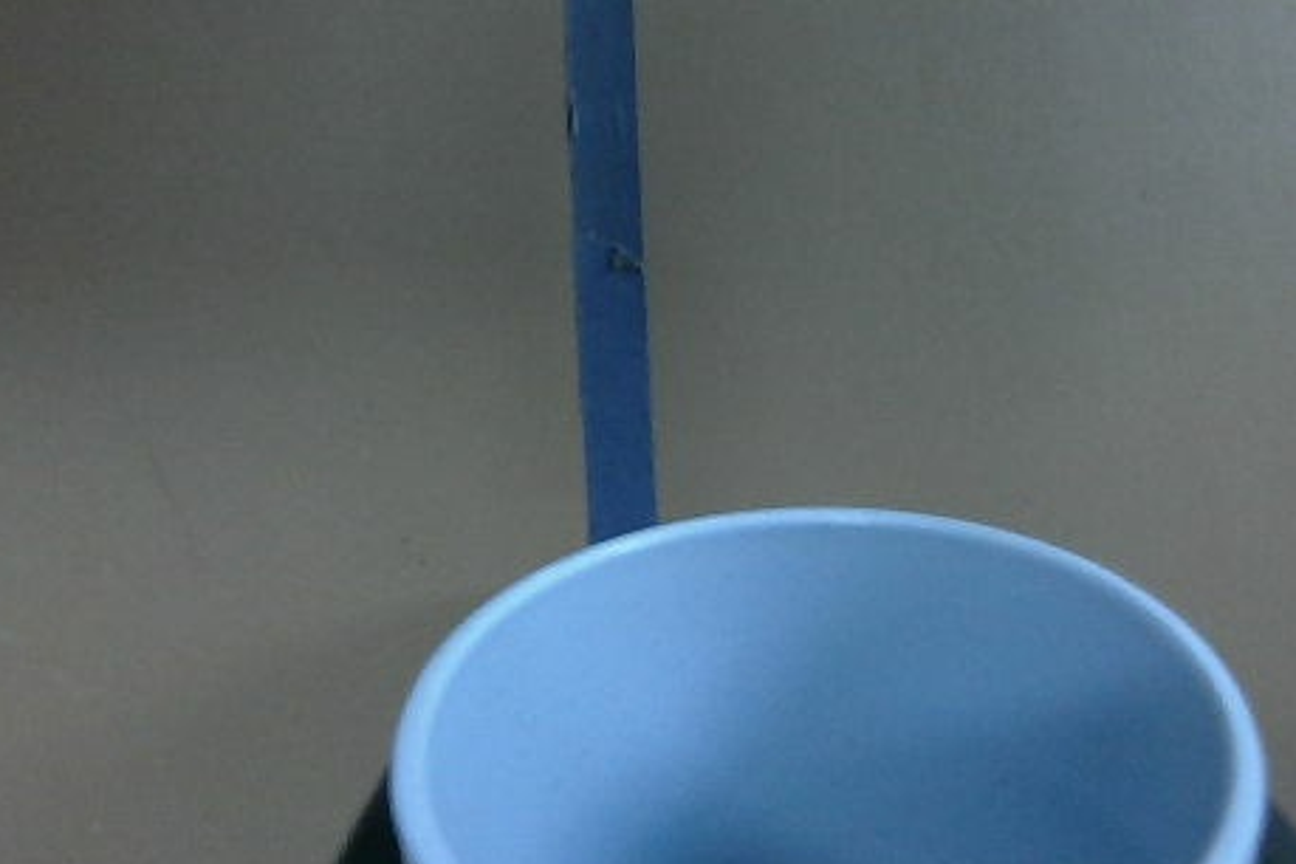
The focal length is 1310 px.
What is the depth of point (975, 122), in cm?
19.3
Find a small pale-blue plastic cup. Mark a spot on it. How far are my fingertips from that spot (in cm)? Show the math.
Where the fingertips would meet: pixel (796, 780), depth ≈ 16.0 cm
Small pale-blue plastic cup: pixel (766, 746), depth ≈ 14.2 cm
Forward = object depth - fingertip depth = 14.2 - 16.0 = -1.8 cm
Right of the fingertips ≈ -0.5 cm
Down from the fingertips ≈ -1.0 cm
Total distance = √(forward² + right² + down²) = √((-1.8)² + (-0.5)² + (-1.0)²) = 2.1 cm
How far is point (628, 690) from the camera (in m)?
0.14
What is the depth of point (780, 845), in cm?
14.0
